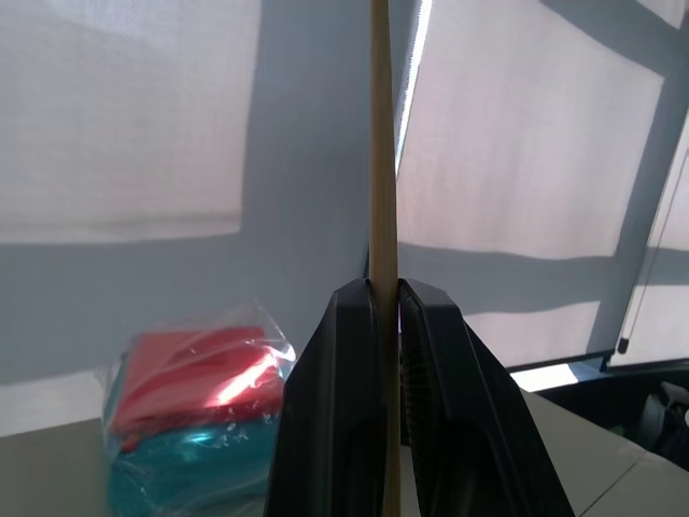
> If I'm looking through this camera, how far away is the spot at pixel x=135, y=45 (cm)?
60.2 centimeters from the camera.
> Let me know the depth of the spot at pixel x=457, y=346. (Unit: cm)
It's about 7.0 centimeters away.
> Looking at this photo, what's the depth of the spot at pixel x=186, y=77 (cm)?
64.8 centimeters or so.
